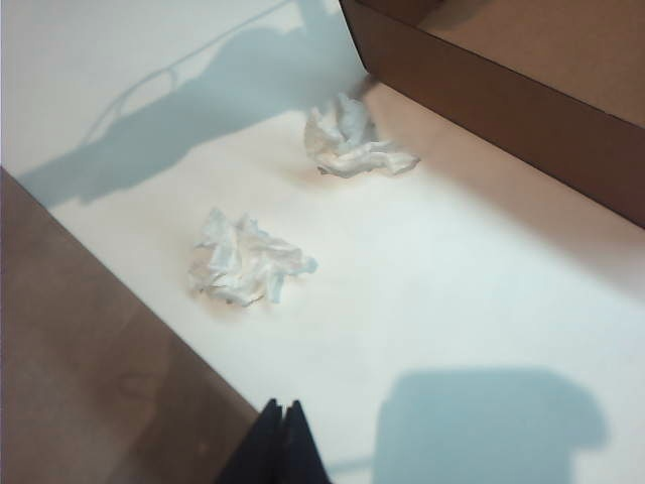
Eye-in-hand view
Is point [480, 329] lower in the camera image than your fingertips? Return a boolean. false
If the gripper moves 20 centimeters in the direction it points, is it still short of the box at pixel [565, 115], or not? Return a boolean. false
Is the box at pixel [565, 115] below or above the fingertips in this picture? above
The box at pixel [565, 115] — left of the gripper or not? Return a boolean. false
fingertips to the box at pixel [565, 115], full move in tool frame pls 10.2 centimeters to the right, 2.8 centimeters up, 12.4 centimeters forward
